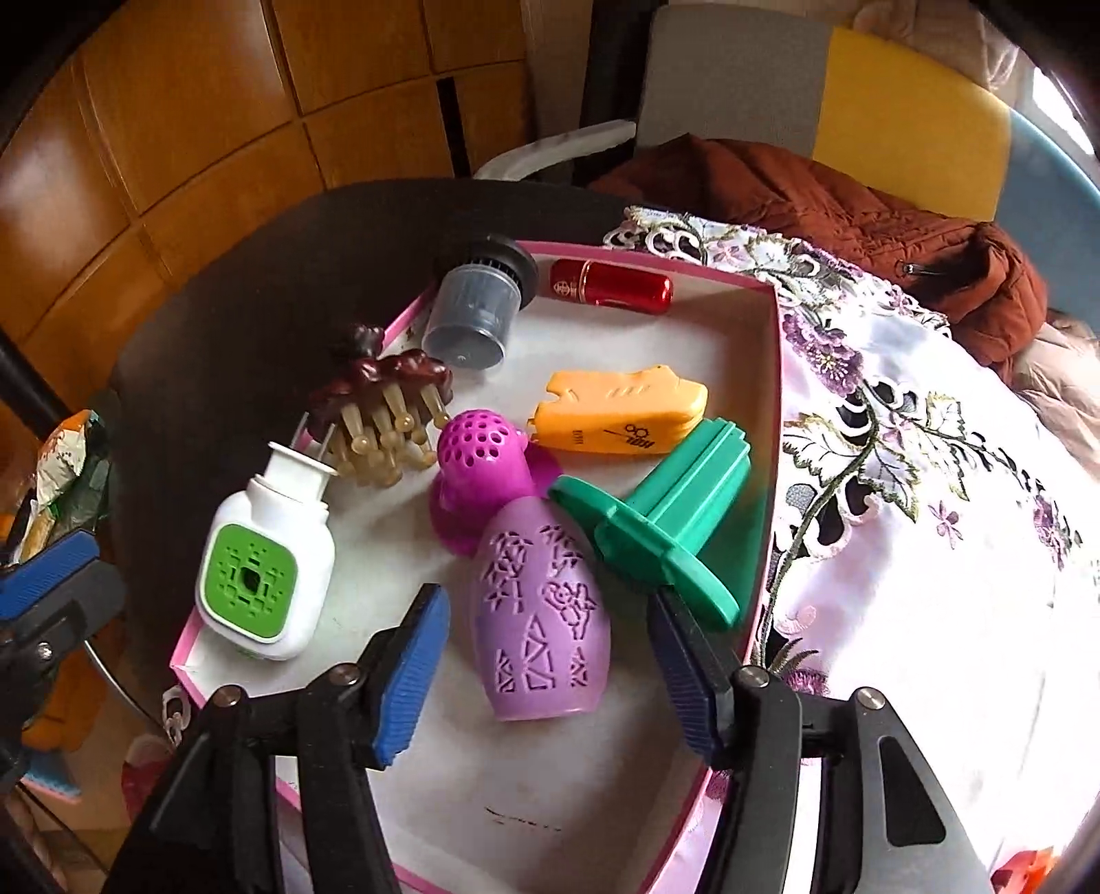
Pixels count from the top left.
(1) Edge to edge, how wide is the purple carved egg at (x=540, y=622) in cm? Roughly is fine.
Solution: 4
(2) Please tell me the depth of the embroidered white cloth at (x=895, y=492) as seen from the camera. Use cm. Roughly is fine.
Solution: 15
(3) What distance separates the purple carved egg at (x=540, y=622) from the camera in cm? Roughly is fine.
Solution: 11
